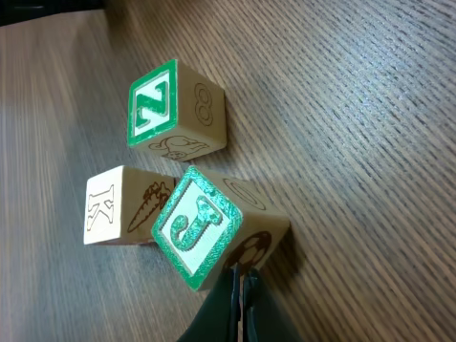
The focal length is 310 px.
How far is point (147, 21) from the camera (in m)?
0.195
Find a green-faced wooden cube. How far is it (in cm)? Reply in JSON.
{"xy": [177, 126], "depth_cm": 11.3}
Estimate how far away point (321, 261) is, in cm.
10.3
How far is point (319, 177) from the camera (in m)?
0.109
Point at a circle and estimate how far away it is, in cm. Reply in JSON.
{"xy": [238, 189], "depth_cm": 10.5}
